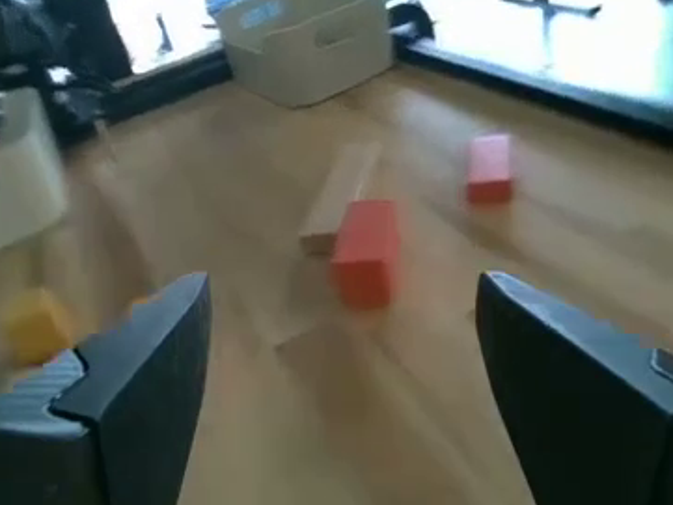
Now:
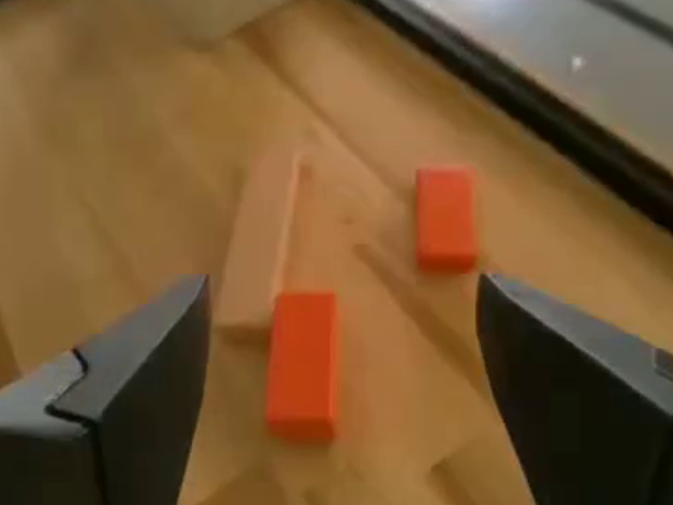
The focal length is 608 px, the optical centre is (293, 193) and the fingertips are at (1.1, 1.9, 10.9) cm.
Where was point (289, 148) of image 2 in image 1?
[367, 145]
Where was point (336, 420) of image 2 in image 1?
[390, 271]
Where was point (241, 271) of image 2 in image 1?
[323, 209]
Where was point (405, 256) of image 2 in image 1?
[457, 196]
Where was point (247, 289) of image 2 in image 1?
[325, 220]
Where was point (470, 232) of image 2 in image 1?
[510, 171]
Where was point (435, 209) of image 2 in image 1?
[480, 160]
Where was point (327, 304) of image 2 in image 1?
[387, 206]
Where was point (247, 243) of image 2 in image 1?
[328, 195]
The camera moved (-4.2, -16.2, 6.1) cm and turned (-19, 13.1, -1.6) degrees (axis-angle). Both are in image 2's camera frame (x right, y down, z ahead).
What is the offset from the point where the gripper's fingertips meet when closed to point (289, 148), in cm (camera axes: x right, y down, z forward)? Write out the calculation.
In image 1: (367, 145)
Lens distortion: small
Corrected for the turn = (367, 145) rotated by (19, -13.1, 1.6) degrees = (231, -72)
Parallax in y = -72 − 148 = -220 px
Pixels from centre = -72 − 193 = -265 px
Depth = (focal length × move down − pixels from centre × move ahead) ÷ parallax = (608 × (-16.2) − (-265) × 6.1) ÷ (-220) = (-9849.6 − (-1616.5)) ÷ (-220) = -8233.1 ÷ (-220) = 37.4 cm
Right of the camera = (x − centre x) × depth ÷ focal length = (289 − 293) × 37.4 ÷ 608 = -0.2 cm
Down from the camera = (y − centre y) × depth ÷ focal length = (148 − 193) × 37.4 ÷ 608 = -2.8 cm
Offset = (right, down, depth) − fingertips = (-0.2, -2.8, 37.4) − (1.1, 1.9, 10.9) = (-1.3, -4.7, 26.5) cm
If I closed now, would that point be between the fingertips? no
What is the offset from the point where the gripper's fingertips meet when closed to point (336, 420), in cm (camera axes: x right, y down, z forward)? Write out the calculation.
In image 1: (390, 271)
Lens distortion: small
Corrected for the turn = (390, 271) rotated by (19, -13.1, 1.6) degrees = (250, 67)
Parallax in y = 67 − 420 = -353 px
Pixels from centre = 67 − 193 = -126 px
Depth = (focal length × move down − pixels from centre × move ahead) ÷ parallax = (608 × (-16.2) − (-126) × 6.1) ÷ (-353) = (-9849.6 − (-768.6)) ÷ (-353) = -9081 ÷ (-353) = 25.7 cm
Right of the camera = (x − centre x) × depth ÷ focal length = (336 − 293) × 25.7 ÷ 608 = 1.8 cm
Down from the camera = (y − centre y) × depth ÷ focal length = (420 − 193) × 25.7 ÷ 608 = 9.6 cm
Offset = (right, down, depth) − fingertips = (1.8, 9.6, 25.7) − (1.1, 1.9, 10.9) = (0.7, 7.7, 14.8) cm
If I closed now, would that point be between the fingertips? no
